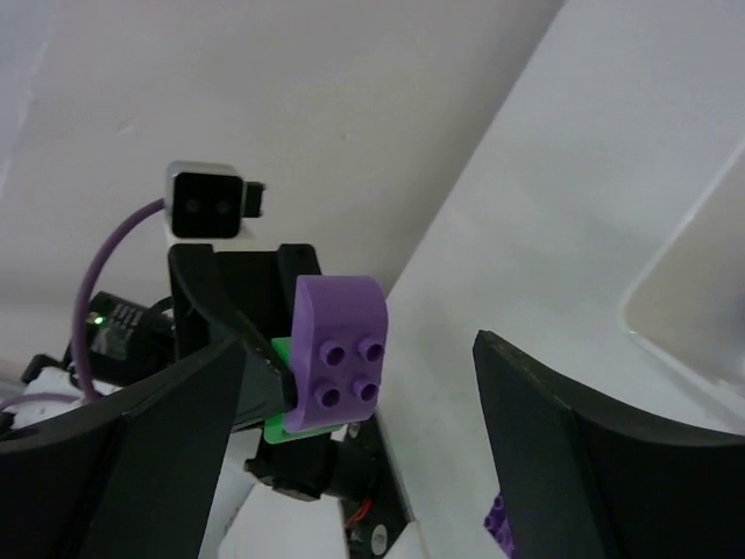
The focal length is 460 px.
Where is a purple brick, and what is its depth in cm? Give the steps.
Position in the image: (340, 317)
Opposite edges: (331, 425), (343, 276)
Size in the image = √((343 − 331)² + (425 − 276)²) = 149 px
True size ≈ 5.6 cm
Depth = focal length × true size ÷ size in the image = 460 × 5.6 ÷ 149 = 17.3 cm
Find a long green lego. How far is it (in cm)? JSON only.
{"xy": [275, 436], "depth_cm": 19.0}
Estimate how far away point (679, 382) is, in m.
0.287
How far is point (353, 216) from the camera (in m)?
0.739
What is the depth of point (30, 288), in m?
0.663
